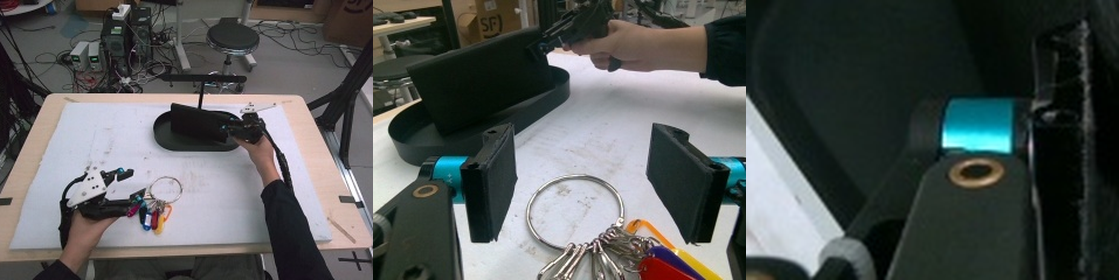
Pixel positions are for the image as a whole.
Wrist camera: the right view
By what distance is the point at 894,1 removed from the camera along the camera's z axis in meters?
0.257

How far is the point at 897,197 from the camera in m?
0.084

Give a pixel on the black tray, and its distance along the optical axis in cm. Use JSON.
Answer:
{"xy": [819, 41], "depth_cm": 25.1}

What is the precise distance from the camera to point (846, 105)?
0.745 feet

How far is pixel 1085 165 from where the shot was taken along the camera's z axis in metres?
0.080

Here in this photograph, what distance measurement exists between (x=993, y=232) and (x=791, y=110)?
6.87 inches

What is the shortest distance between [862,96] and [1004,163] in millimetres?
156

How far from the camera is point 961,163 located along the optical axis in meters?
0.078

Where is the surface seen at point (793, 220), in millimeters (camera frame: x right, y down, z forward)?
(-38, 23, 202)

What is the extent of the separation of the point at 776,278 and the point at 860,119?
15.6 centimetres

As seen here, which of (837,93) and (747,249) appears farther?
(837,93)

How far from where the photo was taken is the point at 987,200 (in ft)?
0.230

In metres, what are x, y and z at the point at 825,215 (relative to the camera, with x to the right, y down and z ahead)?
(-0.029, 0.022, 0.198)

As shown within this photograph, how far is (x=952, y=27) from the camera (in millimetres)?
241

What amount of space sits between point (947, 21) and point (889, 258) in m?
0.173

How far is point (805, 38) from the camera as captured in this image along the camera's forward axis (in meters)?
0.254
